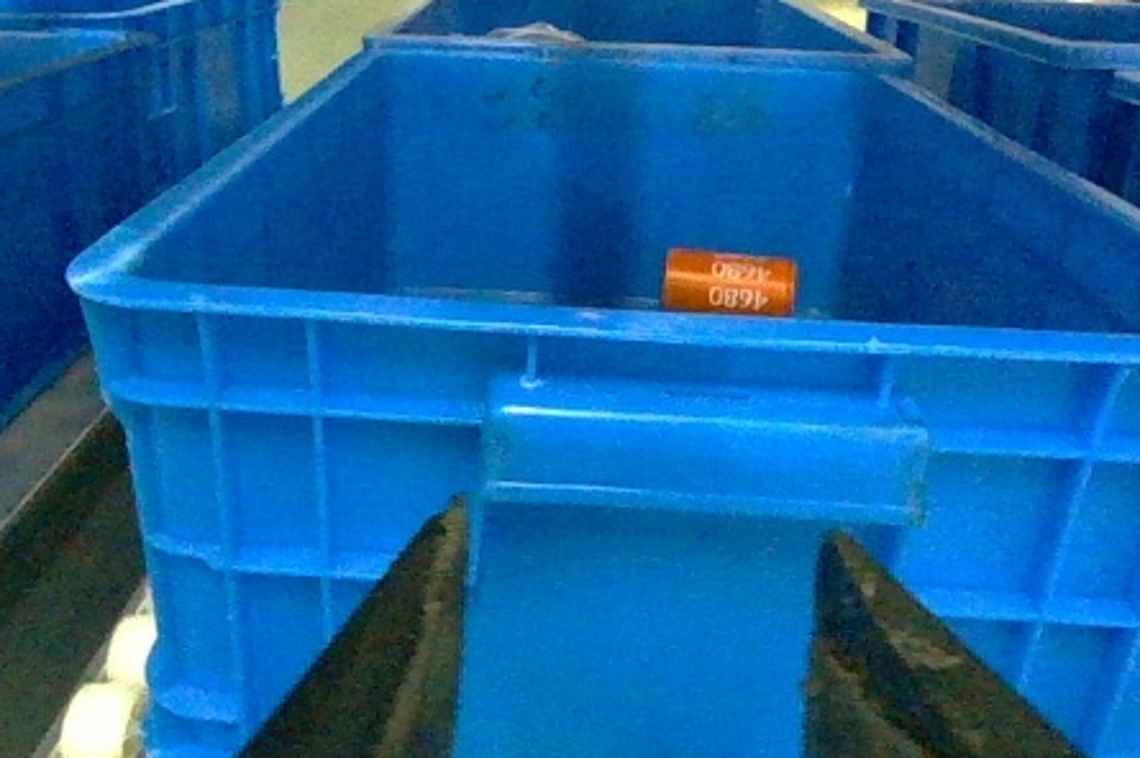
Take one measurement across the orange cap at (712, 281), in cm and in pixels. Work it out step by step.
Physical span ≈ 7.7 cm
Edges: (664, 279), (795, 286)
Span in pixels = √((795 − 664)² + (286 − 279)²) = 131 px
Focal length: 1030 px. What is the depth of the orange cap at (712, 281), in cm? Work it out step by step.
Depth = focal length × physical span ÷ span in pixels = 1030 × 7.7 ÷ 131 = 60.5 cm
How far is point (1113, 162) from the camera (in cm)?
65.2
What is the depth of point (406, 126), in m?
0.643
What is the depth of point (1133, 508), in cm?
26.1
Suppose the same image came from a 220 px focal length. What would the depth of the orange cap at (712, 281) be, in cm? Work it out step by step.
Depth = focal length × physical span ÷ span in pixels = 220 × 7.7 ÷ 131 = 12.9 cm
